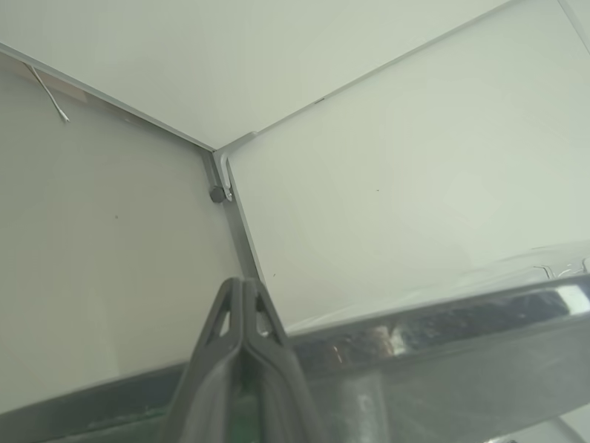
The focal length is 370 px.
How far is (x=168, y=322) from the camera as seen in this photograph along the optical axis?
30.97 inches

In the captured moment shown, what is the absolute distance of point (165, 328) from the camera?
2.527 feet

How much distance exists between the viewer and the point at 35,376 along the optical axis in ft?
1.567

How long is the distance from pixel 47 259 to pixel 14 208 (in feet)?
0.338

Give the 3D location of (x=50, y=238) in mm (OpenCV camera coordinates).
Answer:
(-438, 33, 594)

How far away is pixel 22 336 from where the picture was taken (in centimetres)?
48.3

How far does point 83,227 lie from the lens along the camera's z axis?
2.223 feet

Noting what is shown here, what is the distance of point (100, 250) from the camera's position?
695mm

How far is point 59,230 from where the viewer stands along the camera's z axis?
620 millimetres

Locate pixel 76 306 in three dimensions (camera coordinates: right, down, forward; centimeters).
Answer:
(-38.6, 15.3, 59.4)

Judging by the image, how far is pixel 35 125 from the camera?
0.658 meters

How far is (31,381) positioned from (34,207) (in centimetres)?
29.9

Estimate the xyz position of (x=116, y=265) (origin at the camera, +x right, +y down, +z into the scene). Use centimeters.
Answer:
(-37.5, 9.6, 72.2)

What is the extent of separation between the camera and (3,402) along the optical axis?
42.3 centimetres
